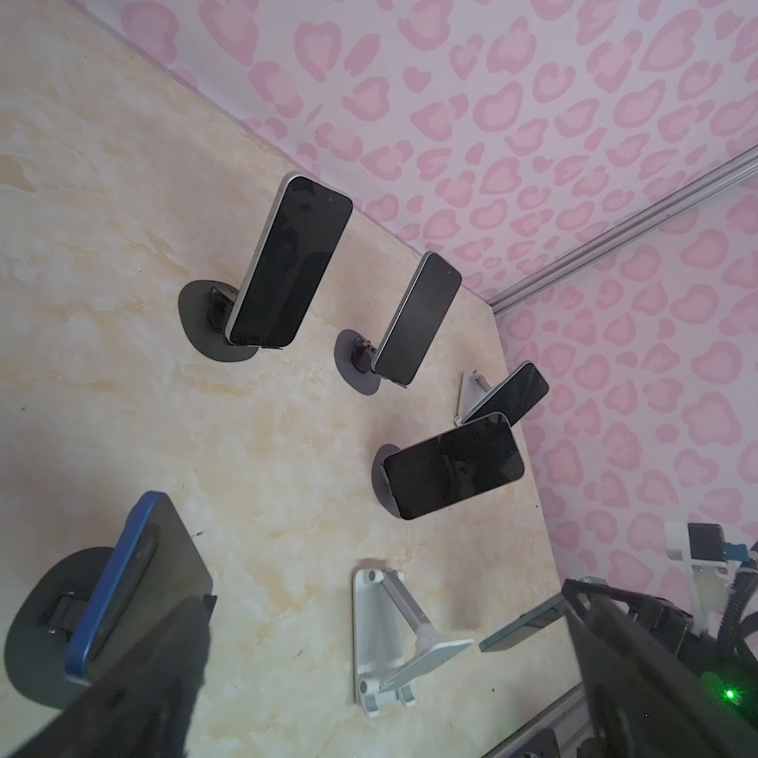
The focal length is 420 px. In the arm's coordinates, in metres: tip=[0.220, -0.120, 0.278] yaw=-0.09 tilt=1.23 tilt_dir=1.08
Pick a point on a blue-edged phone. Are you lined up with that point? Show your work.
Blue-edged phone: pixel (150, 571)
Where the gripper would land if it went straight down: (40, 663)
Error right in the picture ≈ 0.003 m
Error up in the picture ≈ 0.031 m
Picture right, in the arm's axes = (cos(yaw), sin(yaw)) = (cos(-0.09), sin(-0.09)) = (0.996, -0.090)
Picture up, in the arm's axes = (-sin(yaw), cos(yaw)) = (0.090, 0.996)
Move = error right * picture right + error up * picture up = 0.003 * (0.996, -0.090) + 0.031 * (0.090, 0.996) = (0.006, 0.031) m
Goal = tip + move = (0.220, -0.120) + (0.006, 0.031) = (0.226, -0.089) m
Length of the move = sqrt(0.006^2 + 0.031^2) = 0.032 m
Lined up (within 0.02 m)? 0.032 >= 0.02, so no
